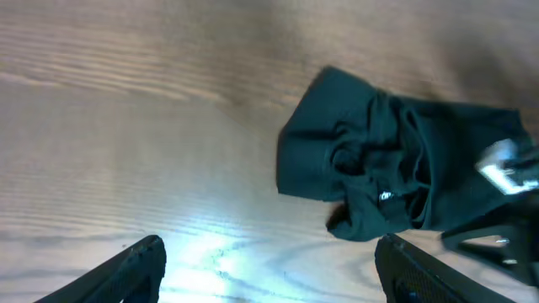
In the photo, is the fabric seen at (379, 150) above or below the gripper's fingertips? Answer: above
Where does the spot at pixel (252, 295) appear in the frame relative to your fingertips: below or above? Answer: below
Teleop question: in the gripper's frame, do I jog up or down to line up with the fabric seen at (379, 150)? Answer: down
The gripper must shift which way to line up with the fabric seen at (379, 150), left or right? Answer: right
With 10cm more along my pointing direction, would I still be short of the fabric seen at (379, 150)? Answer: yes
